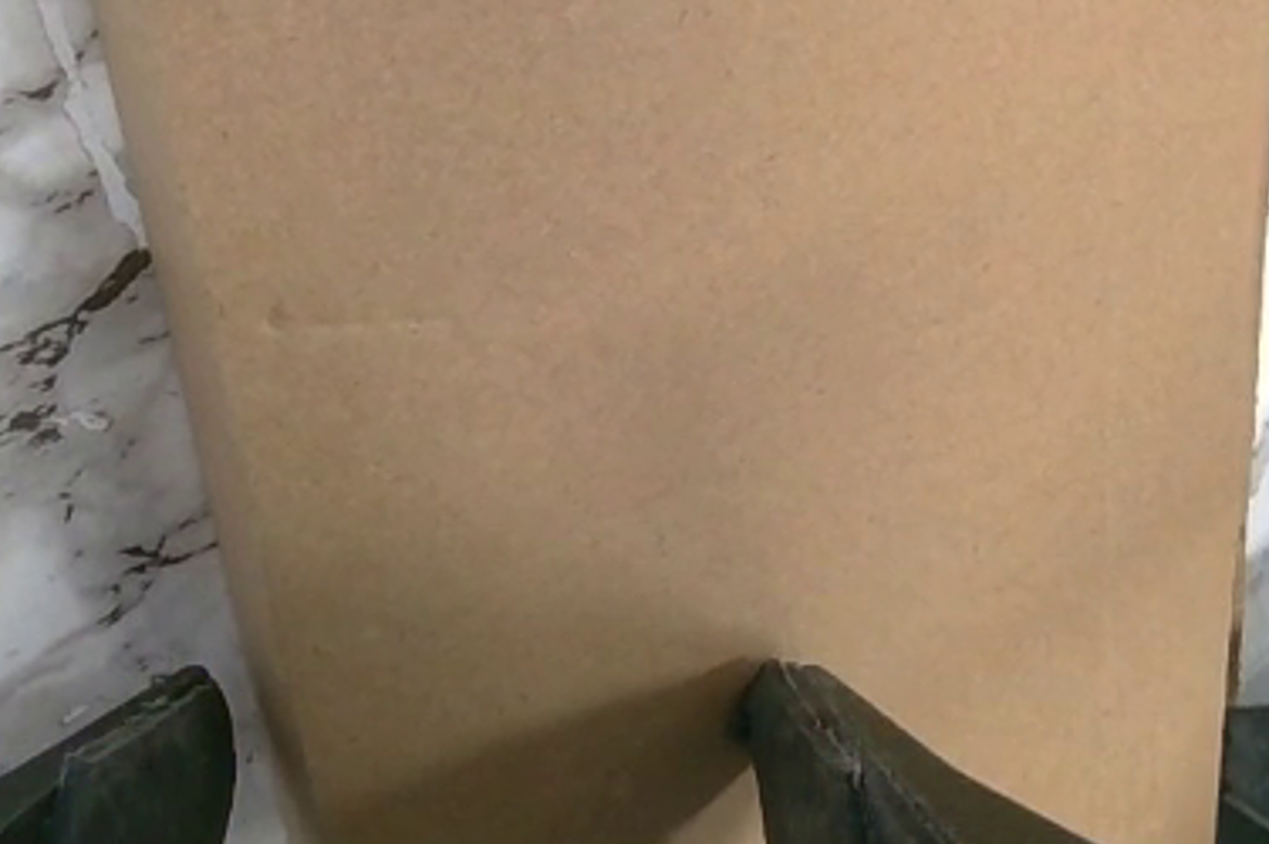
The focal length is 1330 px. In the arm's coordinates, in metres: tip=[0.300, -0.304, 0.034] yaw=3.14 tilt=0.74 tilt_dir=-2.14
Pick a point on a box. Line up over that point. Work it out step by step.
Box: pixel (696, 140)
Going straight down, the gripper lands at: (491, 695)
Offset right in the picture ≈ 0.015 m
Offset up in the picture ≈ 0.060 m
Picture right, in the arm's axes = (cos(yaw), sin(yaw)) = (cos(3.14), sin(3.14)) = (-1.000, 0.002)
Picture up, in the arm's axes = (-sin(yaw), cos(yaw)) = (-0.002, -1.000)
Move = offset right × picture right + offset up × picture up = 0.015 × (-1.000, 0.002) + 0.060 × (-0.002, -1.000) = (-0.015, -0.060) m
New position = tip + move = (0.300, -0.304) + (-0.015, -0.060) = (0.285, -0.364) m
Length of the move = √((-0.015)² + (-0.060)²) = 0.062 m
Lined up before the move (within 0.02 m)? 0.062 ≥ 0.02, so no
